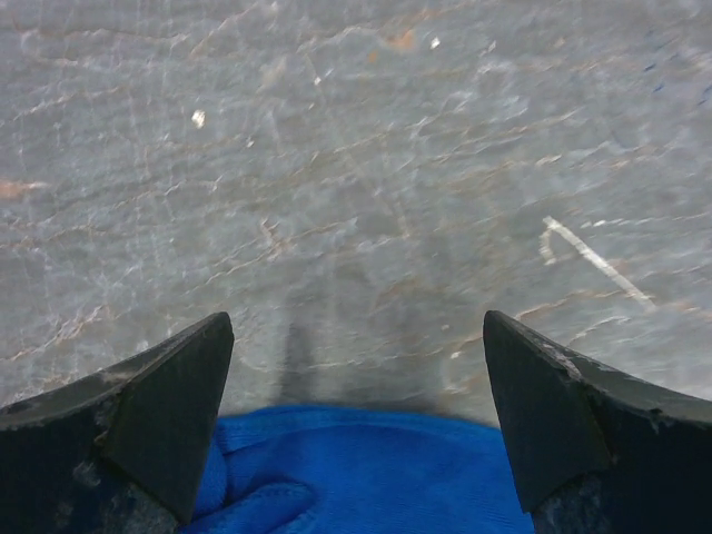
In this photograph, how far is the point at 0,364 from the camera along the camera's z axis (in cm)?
21.8

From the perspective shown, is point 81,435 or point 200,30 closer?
point 81,435

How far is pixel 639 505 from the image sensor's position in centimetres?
6.9

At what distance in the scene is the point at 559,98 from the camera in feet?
0.797

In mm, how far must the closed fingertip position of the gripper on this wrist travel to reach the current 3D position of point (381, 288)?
73

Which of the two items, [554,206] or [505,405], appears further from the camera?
[554,206]

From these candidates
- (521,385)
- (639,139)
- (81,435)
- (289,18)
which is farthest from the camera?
(289,18)

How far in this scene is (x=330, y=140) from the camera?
0.241 metres

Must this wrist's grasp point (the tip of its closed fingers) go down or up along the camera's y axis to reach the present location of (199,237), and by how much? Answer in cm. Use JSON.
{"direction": "up", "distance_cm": 3.5}

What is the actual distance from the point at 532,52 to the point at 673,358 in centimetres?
18.2

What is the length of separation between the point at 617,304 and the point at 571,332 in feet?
0.093

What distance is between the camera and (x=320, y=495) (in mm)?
195

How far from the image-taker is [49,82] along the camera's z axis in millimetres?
256

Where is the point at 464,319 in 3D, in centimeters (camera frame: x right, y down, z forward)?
(5.1, 2.7, 21.6)

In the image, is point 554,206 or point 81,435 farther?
point 554,206

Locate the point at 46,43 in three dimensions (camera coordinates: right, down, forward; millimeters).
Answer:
(-194, -136, 263)

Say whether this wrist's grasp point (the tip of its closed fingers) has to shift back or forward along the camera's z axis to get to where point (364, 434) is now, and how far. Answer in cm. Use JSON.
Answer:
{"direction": "forward", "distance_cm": 4.9}

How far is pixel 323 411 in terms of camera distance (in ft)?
0.650

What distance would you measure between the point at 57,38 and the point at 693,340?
0.395m

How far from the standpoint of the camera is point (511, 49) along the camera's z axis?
25.1 cm

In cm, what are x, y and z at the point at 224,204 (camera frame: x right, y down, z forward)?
(-7.5, -3.4, 23.5)

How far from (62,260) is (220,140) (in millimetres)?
106

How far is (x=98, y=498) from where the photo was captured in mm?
73

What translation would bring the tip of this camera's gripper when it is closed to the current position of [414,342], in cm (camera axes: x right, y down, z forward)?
(2.8, 1.8, 6.5)

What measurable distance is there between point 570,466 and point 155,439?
88mm

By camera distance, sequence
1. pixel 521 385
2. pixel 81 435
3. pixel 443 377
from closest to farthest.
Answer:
1. pixel 81 435
2. pixel 521 385
3. pixel 443 377

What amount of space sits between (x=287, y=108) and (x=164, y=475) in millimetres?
203
